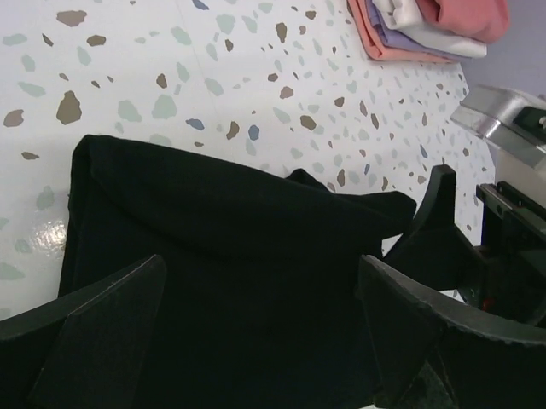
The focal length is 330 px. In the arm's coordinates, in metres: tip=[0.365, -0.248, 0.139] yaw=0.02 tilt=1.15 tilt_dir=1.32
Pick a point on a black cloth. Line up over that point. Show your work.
Black cloth: pixel (260, 325)
Spot straight below the gripper: (186, 270)
Error right in the picture ≈ 0.060 m
Error up in the picture ≈ -0.040 m
Picture right, in the arm's axes = (cos(yaw), sin(yaw)) = (cos(0.02), sin(0.02)) = (1.000, 0.020)
Picture up, in the arm's axes = (-sin(yaw), cos(yaw)) = (-0.020, 1.000)
Move = error right * picture right + error up * picture up = 0.060 * (1.000, 0.020) + (-0.040) * (-0.020, 1.000) = (0.061, -0.039) m
Target = tip + move = (0.365, -0.248) + (0.061, -0.039) = (0.426, -0.287) m
Length of the move = sqrt(0.061^2 + (-0.039)^2) = 0.072 m
Lined up already (within 0.02 m)? 0.072 >= 0.02, so no
